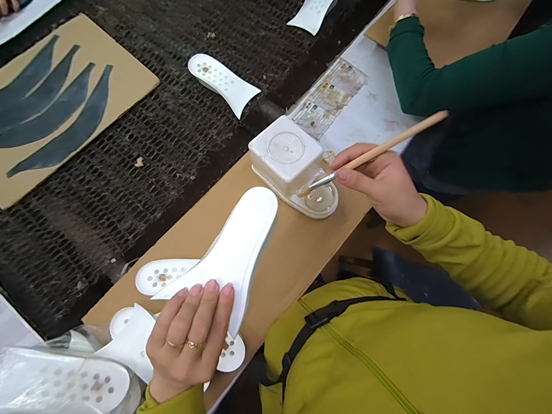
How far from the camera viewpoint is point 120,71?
0.65 meters

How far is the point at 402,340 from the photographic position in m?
0.23

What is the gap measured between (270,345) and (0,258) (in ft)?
2.12

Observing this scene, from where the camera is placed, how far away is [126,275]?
19.46 inches

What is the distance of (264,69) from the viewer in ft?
2.14

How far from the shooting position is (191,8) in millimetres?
714

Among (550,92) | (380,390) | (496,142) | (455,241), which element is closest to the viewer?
(380,390)

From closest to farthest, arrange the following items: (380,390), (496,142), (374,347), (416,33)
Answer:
(380,390) → (374,347) → (416,33) → (496,142)

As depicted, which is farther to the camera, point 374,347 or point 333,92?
point 333,92

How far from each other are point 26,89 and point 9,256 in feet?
1.43

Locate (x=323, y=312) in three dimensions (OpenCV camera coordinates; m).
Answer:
(0.069, 0.153, 0.367)

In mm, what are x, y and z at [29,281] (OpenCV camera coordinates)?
(-531, 160, 529)

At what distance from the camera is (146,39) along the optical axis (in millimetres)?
681

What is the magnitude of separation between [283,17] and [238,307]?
0.80 m

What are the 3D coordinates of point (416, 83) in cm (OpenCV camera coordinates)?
(27.7, -24.5, 49.2)

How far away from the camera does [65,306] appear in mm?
513

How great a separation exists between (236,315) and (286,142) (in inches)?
12.32

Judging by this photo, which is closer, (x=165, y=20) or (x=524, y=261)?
(x=524, y=261)

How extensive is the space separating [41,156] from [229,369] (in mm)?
662

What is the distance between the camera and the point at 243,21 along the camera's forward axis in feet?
2.31

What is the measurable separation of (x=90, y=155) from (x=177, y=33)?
41.1cm

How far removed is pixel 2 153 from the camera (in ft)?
1.93

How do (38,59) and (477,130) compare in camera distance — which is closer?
(477,130)
